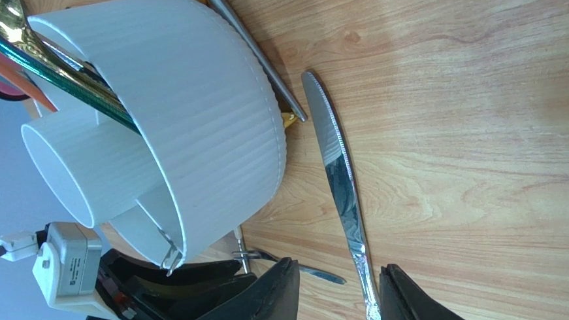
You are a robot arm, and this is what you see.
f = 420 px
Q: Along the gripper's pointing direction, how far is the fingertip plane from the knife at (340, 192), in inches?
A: 3.8 in or so.
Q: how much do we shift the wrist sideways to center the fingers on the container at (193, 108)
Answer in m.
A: Just about 0.070 m to the left.
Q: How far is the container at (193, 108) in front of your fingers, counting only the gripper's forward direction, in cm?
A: The container at (193, 108) is 8.6 cm ahead.
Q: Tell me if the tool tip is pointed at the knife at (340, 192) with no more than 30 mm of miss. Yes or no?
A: no
